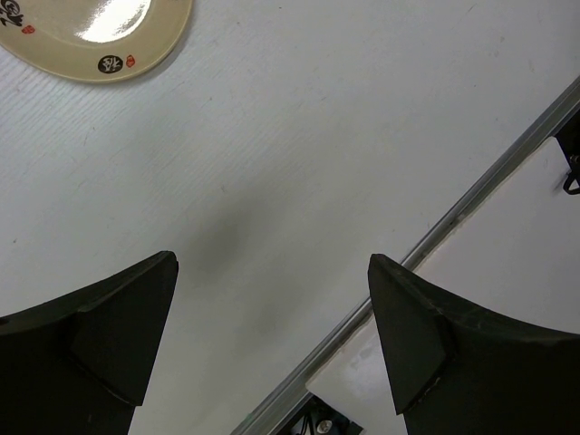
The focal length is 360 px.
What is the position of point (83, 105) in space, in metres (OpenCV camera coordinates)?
(-0.154, -0.089, 0.271)

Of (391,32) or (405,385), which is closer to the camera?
(405,385)

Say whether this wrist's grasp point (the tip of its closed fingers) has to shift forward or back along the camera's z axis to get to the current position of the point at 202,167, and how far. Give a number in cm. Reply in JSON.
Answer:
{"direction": "forward", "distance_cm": 16.1}

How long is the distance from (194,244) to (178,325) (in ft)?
0.277

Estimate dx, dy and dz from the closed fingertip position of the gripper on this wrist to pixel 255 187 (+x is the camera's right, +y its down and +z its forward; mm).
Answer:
(-21, -48, 181)

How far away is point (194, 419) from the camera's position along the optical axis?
1.244ft

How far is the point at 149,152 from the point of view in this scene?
29.5cm

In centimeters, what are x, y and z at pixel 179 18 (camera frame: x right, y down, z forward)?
(-8.0, -15.7, 27.3)

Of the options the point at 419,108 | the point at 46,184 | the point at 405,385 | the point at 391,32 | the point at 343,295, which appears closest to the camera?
the point at 405,385

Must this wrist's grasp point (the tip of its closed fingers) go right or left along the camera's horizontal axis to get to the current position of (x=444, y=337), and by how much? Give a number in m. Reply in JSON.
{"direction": "right", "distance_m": 0.041}

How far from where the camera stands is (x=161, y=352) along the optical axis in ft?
1.137

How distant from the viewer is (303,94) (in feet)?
1.051

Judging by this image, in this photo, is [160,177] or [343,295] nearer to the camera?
[160,177]

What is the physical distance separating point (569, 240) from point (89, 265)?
0.580m

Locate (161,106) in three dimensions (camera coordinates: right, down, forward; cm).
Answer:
(-9.9, -9.3, 28.8)

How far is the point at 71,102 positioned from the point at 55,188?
68 millimetres

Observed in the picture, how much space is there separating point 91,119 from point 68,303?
23.1 centimetres

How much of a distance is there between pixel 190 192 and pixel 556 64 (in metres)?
0.427

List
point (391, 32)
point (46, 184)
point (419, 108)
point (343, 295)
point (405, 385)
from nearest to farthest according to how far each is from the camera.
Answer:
1. point (405, 385)
2. point (46, 184)
3. point (391, 32)
4. point (419, 108)
5. point (343, 295)

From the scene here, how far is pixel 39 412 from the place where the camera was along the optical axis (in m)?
0.072

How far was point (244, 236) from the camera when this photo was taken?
13.39 inches

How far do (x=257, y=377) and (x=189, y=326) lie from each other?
10.2cm

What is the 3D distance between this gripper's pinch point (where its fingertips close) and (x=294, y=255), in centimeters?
21.4

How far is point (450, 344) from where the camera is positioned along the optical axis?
0.075 meters

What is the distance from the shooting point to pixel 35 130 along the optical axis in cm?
26.6

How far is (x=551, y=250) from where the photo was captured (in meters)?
0.469

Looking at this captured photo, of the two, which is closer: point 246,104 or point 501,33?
point 246,104
